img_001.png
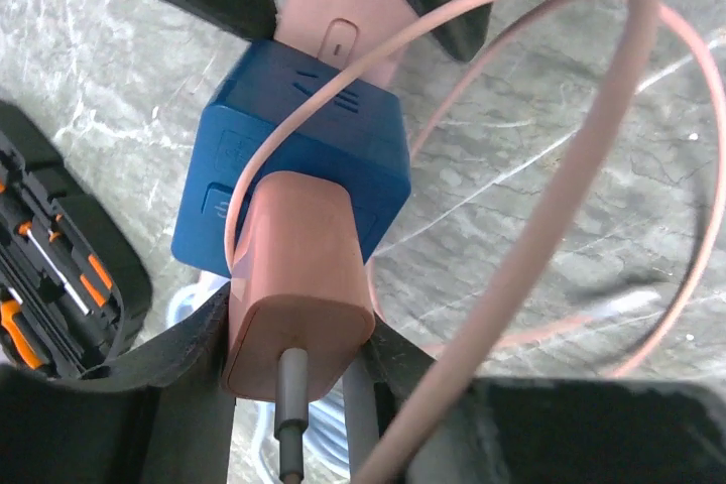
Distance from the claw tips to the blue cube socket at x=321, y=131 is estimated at 5.7 cm.
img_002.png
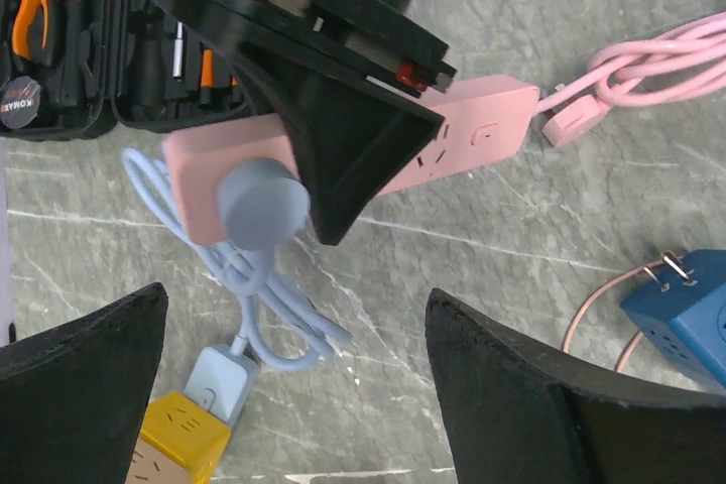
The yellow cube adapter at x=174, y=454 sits 19.1 cm from the gripper's fingertips.
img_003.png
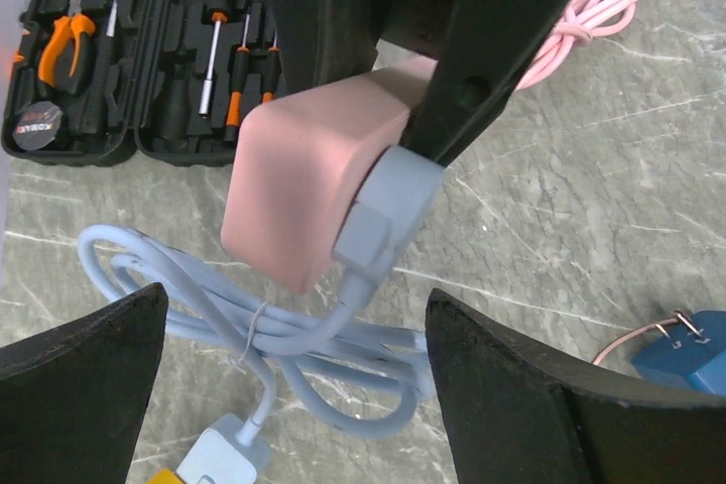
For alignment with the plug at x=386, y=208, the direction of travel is right.
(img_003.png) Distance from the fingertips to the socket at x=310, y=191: 6.3 cm.
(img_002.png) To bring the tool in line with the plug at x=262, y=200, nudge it left.
